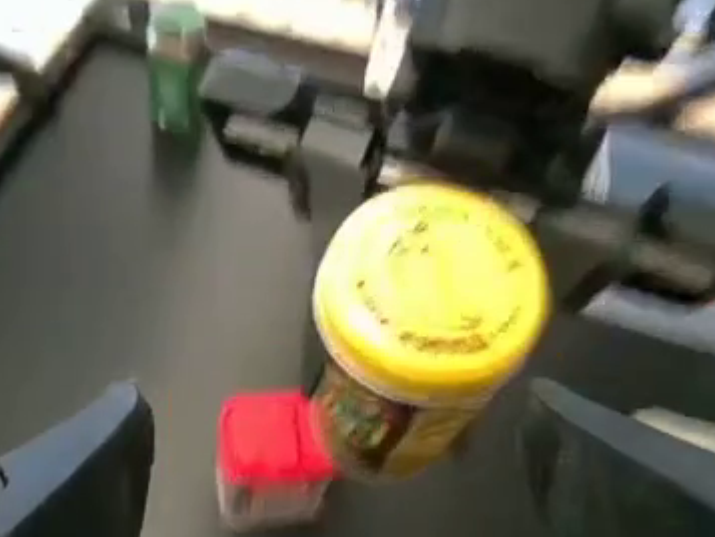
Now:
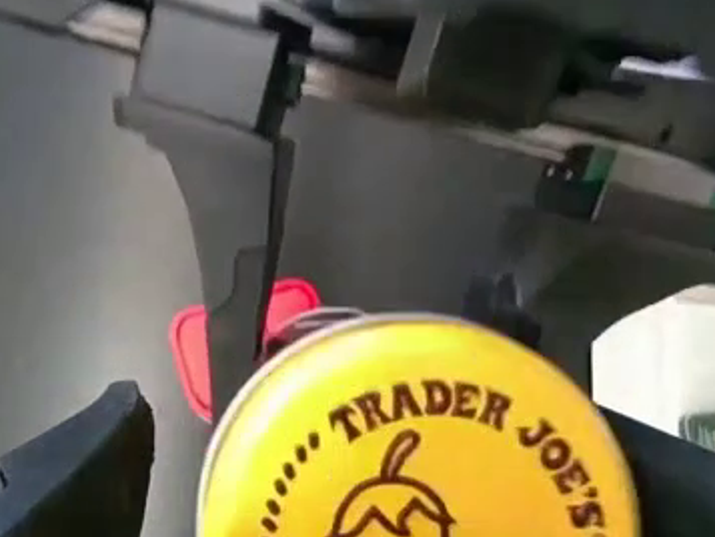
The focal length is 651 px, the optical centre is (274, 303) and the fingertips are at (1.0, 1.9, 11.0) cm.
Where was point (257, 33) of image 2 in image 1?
[361, 132]
